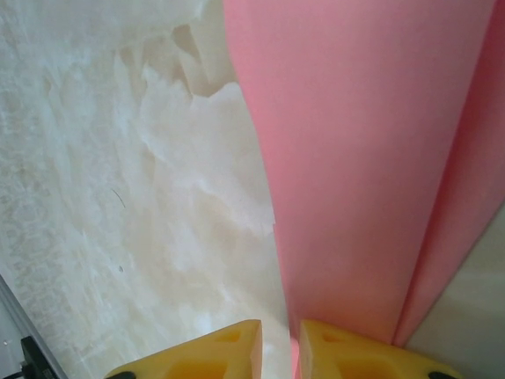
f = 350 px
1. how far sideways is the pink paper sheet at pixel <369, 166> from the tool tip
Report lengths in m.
0.017 m right, more or less.
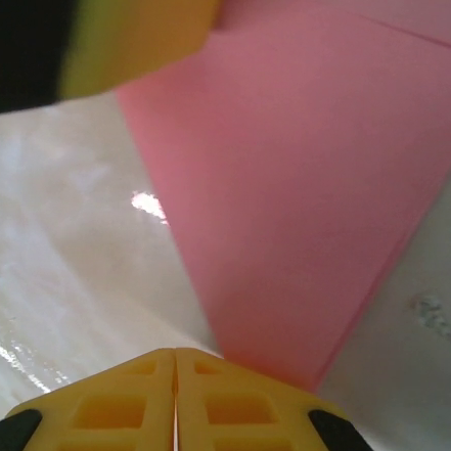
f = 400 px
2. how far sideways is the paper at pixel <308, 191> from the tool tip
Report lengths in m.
0.025 m right, more or less.
